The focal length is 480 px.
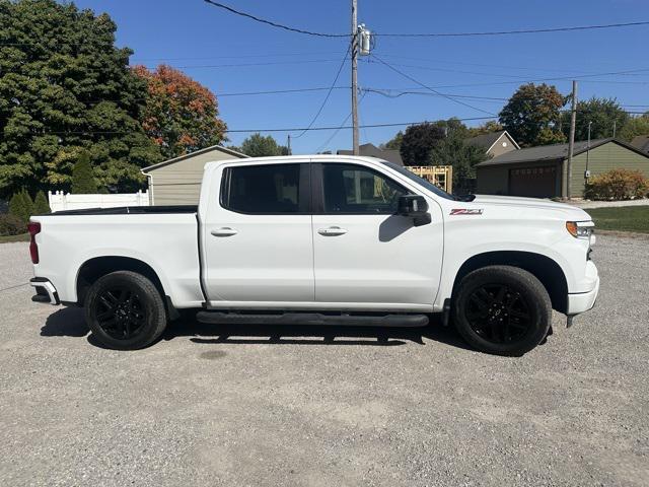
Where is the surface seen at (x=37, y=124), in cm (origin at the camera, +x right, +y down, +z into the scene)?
(-1550, -642, 2606)

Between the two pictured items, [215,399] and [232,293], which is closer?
[215,399]

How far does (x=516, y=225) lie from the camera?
427 centimetres

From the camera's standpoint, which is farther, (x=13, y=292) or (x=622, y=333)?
(x=13, y=292)

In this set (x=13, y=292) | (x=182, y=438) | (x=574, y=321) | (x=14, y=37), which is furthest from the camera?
(x=14, y=37)

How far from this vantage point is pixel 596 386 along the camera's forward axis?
3.84 meters

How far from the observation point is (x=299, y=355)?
4.61 meters

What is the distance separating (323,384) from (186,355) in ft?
5.01

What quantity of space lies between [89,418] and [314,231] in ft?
7.65

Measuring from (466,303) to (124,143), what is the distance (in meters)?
28.8

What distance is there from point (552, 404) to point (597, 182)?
3490cm

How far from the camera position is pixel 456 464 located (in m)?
2.87

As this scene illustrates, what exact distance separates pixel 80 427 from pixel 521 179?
4336 centimetres

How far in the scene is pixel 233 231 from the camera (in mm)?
4578

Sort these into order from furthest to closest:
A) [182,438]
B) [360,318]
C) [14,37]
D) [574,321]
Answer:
[14,37], [574,321], [360,318], [182,438]

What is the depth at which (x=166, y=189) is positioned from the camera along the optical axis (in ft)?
87.8

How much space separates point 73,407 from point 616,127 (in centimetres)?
8160

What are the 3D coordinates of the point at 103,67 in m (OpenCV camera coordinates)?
(-12.85, -10.25, 28.17)

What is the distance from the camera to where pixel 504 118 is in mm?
73938

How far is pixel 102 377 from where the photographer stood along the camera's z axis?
4211 mm

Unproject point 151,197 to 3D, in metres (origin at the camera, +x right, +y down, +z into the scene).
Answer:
(-9.41, -2.51, 26.33)

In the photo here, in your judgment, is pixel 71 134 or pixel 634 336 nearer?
pixel 634 336

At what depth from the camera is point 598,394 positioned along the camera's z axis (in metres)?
3.71
